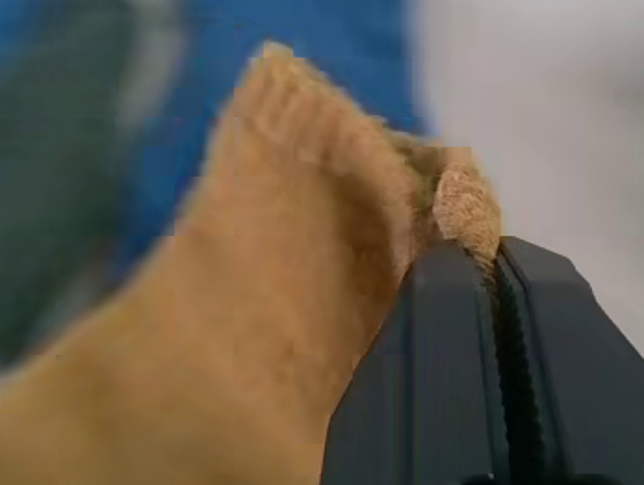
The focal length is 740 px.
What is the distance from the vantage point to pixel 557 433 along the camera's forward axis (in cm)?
6.1

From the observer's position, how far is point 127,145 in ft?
0.619

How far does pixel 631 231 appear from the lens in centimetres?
18.4

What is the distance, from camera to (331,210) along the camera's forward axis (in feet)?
0.388

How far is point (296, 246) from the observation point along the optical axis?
0.405ft

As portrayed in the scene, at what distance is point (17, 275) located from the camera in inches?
6.72

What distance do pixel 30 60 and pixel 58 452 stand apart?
0.110 meters

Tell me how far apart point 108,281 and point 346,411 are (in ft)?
0.380

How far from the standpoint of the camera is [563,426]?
61mm

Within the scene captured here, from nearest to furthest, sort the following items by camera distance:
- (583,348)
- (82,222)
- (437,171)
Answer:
(583,348) → (437,171) → (82,222)

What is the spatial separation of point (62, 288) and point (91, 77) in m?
0.061

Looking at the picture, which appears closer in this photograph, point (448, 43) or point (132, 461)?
point (132, 461)

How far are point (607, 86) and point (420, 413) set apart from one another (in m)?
0.174

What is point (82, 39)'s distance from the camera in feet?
0.674

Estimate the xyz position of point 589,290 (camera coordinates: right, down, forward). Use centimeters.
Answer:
(2.8, 0.5, 7.5)

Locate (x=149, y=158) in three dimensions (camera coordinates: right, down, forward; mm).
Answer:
(-42, -21, 186)

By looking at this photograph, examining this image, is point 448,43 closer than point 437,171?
No

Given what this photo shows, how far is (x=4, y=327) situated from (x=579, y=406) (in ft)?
0.449

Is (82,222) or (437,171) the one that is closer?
(437,171)

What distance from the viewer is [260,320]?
5.03 inches

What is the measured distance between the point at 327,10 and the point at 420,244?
0.130 m

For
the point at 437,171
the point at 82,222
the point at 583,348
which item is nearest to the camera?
the point at 583,348

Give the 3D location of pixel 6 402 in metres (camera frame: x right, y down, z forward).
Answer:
(-0.059, 0.030, 0.149)
